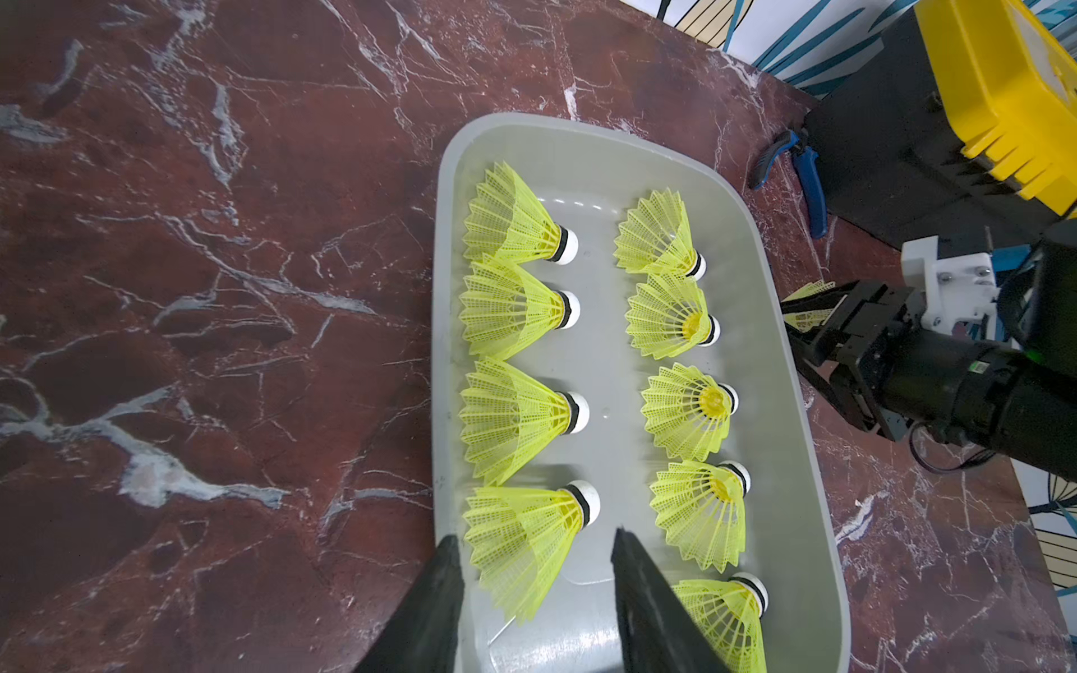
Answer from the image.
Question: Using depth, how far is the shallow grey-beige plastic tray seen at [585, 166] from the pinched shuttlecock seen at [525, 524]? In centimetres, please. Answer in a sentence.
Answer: The distance of the shallow grey-beige plastic tray seen at [585, 166] from the pinched shuttlecock seen at [525, 524] is about 22.9cm.

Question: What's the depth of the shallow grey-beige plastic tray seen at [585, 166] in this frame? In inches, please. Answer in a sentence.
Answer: The z-distance from the camera to the shallow grey-beige plastic tray seen at [585, 166] is 11.0in.

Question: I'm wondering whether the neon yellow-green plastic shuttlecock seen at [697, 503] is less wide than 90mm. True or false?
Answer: true

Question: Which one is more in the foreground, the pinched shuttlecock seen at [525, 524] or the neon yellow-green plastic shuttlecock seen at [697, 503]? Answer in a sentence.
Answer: Weighing the pinched shuttlecock seen at [525, 524] against the neon yellow-green plastic shuttlecock seen at [697, 503] for camera distance, the nearer is the pinched shuttlecock.

